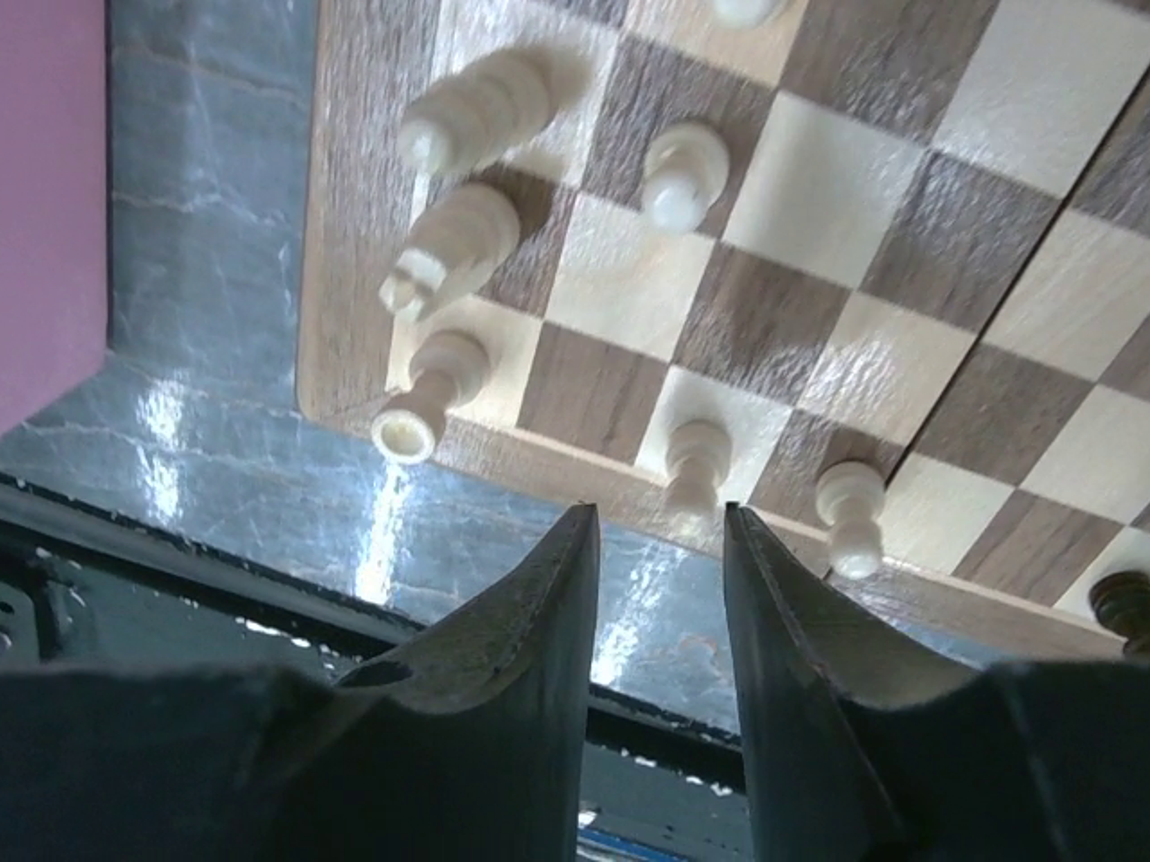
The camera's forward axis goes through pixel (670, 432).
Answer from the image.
Could you estimate the x, y, z coordinates of the cream pawn relative to the camera? I'd like them in m, and the axes are x right, y down, z forward. [0.005, 0.007, 0.176]
